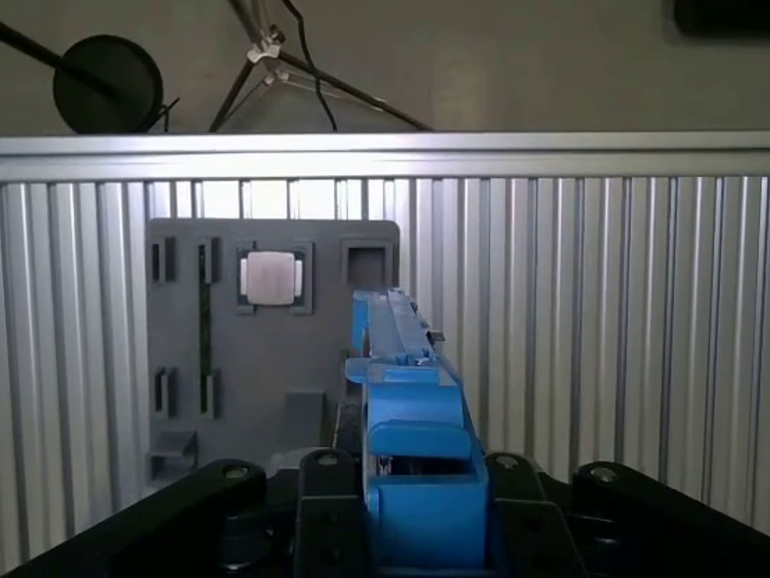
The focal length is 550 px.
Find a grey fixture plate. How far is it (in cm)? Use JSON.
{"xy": [266, 369], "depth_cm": 45.0}
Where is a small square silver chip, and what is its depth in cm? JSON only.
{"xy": [273, 279], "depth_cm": 43.9}
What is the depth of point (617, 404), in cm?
47.7
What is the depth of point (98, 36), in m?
1.182
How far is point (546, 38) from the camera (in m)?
1.260
